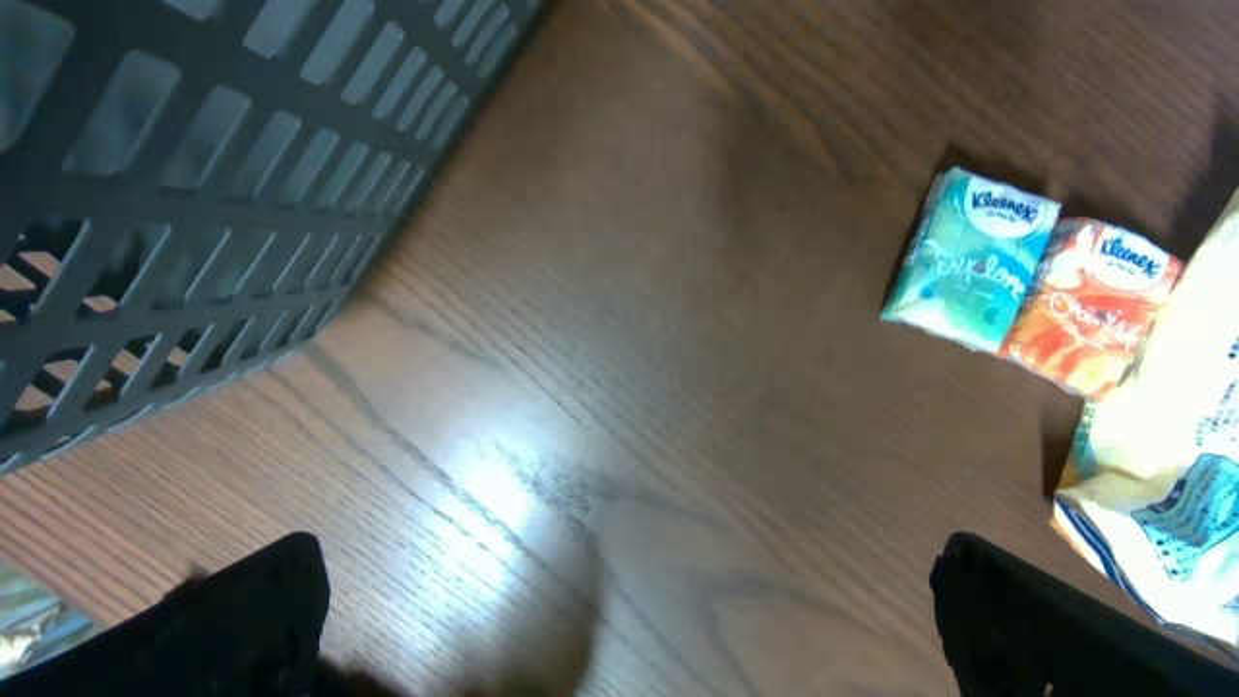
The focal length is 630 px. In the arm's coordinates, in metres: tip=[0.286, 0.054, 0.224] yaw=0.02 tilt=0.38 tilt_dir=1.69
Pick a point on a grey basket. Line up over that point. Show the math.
Grey basket: at (229, 128)
Spot straight below the gripper: (637, 380)
Error right in the image ≈ -0.098 m
Error up in the image ≈ 0.082 m
Image right, in the arm's axes = (cos(yaw), sin(yaw)) = (cos(0.02), sin(0.02)) = (1.000, 0.020)
Image up, in the arm's axes = (-sin(yaw), cos(yaw)) = (-0.020, 1.000)
Move = error right × image right + error up × image up = -0.098 × (1.000, 0.020) + 0.082 × (-0.020, 1.000) = (-0.100, 0.080) m
Goal = tip + move = (0.286, 0.054) + (-0.100, 0.080) = (0.186, 0.134) m
Distance to move = √((-0.100)² + 0.080²) = 0.128 m
Already lined up (within 0.02 m)? 0.128 ≥ 0.02, so no
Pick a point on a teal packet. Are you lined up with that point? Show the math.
Teal packet: at (988, 223)
Spot straight below the gripper: (637, 380)
Error right in the image ≈ 0.158 m
Error up in the image ≈ 0.078 m
Image right, in the arm's axes = (cos(yaw), sin(yaw)) = (cos(0.02), sin(0.02)) = (1.000, 0.020)
Image up, in the arm's axes = (-sin(yaw), cos(yaw)) = (-0.020, 1.000)
Move = error right × image right + error up × image up = 0.158 × (1.000, 0.020) + 0.078 × (-0.020, 1.000) = (0.156, 0.081) m
Goal = tip + move = (0.286, 0.054) + (0.156, 0.081) = (0.442, 0.135) m
Distance to move = √(0.156² + 0.081²) = 0.176 m
Lined up (within 0.02 m)? 0.176 ≥ 0.02, so no
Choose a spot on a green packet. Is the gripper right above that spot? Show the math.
Green packet: at (45, 626)
Spot straight below the gripper: (637, 380)
Error right in the image ≈ -0.335 m
Error up in the image ≈ -0.147 m
Image right, in the arm's axes = (cos(yaw), sin(yaw)) = (cos(0.02), sin(0.02)) = (1.000, 0.020)
Image up, in the arm's axes = (-sin(yaw), cos(yaw)) = (-0.020, 1.000)
Move = error right × image right + error up × image up = -0.335 × (1.000, 0.020) + (-0.147) × (-0.020, 1.000) = (-0.332, -0.154) m
Goal = tip + move = (0.286, 0.054) + (-0.332, -0.154) = (-0.046, -0.100) m
Distance to move = √((-0.332)² + (-0.154)²) = 0.366 m
Lined up (within 0.02 m)? 0.366 ≥ 0.02, so no
